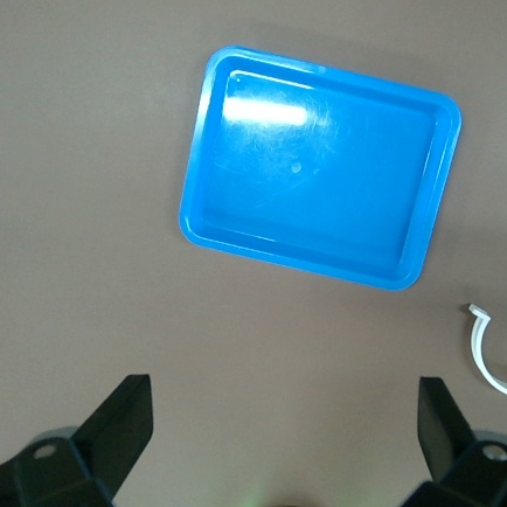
the blue tray near 315,180 - width ... 0.332 m.
